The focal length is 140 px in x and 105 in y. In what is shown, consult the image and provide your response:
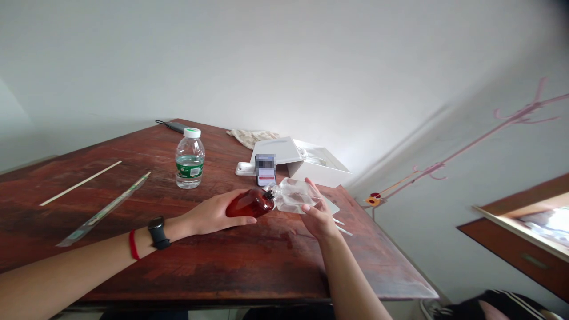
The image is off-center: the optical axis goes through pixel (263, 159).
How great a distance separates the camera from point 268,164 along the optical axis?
490 millimetres

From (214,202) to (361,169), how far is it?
55.24 inches

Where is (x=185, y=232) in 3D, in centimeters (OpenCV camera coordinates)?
(-13.3, 16.6, 23.7)

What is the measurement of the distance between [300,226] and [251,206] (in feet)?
0.65

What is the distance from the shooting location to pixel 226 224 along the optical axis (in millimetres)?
253

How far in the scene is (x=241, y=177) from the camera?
1.644 feet

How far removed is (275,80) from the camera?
91.6 centimetres

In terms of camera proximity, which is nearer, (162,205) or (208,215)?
(208,215)

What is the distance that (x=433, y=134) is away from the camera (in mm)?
971

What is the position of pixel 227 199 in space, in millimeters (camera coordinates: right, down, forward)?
(-75, 110, 289)

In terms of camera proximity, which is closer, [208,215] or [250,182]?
[208,215]

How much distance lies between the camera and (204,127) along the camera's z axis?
0.86 metres

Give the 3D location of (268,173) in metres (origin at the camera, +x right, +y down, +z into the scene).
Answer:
(0.020, 0.067, 0.488)

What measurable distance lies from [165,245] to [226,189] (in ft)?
0.74

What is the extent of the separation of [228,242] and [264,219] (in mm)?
107

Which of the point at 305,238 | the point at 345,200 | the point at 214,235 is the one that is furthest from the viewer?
the point at 345,200

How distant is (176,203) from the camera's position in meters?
0.34

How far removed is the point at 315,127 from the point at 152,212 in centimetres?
110.5

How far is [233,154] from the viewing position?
2.145ft

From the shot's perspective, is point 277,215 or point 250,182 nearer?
point 277,215

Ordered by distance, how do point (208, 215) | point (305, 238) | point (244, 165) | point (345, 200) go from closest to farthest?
point (208, 215) < point (305, 238) < point (244, 165) < point (345, 200)

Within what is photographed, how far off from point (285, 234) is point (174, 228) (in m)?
0.25

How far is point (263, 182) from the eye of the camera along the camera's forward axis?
0.47 metres
